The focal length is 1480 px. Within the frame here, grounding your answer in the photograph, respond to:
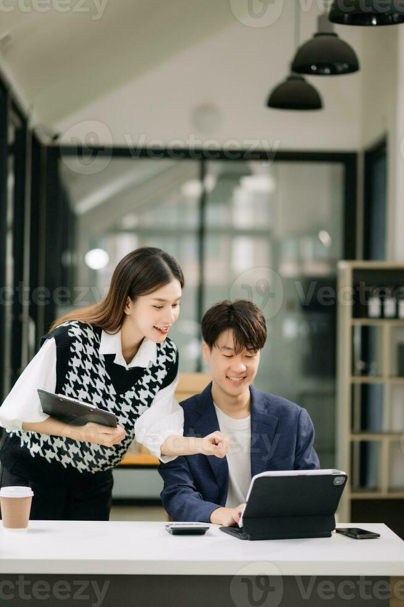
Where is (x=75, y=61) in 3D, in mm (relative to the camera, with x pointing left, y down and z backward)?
(805, -1546, -9438)

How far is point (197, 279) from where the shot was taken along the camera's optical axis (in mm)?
11294

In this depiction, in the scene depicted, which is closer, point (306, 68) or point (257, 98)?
point (306, 68)

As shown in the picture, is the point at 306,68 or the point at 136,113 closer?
the point at 306,68

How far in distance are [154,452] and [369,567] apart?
97cm

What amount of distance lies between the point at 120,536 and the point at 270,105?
17.8ft

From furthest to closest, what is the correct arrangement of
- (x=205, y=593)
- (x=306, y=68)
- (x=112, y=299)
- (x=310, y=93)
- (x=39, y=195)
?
1. (x=39, y=195)
2. (x=310, y=93)
3. (x=306, y=68)
4. (x=112, y=299)
5. (x=205, y=593)

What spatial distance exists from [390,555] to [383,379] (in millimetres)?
6032

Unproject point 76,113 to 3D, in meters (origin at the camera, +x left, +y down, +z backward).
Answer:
(0.95, -1.44, -11.20)

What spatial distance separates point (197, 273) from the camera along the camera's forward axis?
1131cm

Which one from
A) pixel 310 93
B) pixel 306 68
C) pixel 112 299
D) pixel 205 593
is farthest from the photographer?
pixel 310 93

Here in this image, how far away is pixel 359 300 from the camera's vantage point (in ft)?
31.6

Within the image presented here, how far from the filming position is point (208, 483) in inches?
168

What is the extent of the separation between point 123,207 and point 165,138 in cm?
62

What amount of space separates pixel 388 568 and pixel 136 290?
1173mm

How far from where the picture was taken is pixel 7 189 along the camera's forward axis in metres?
8.90

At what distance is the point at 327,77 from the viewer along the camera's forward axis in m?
11.3

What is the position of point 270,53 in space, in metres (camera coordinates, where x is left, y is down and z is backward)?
(-0.53, -1.94, -11.50)

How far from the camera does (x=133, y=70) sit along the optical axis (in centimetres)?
1103

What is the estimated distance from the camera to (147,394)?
13.8 feet

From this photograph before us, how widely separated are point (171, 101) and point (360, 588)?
8.30 metres

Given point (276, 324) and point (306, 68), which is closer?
point (306, 68)

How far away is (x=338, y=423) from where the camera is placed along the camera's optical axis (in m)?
9.81
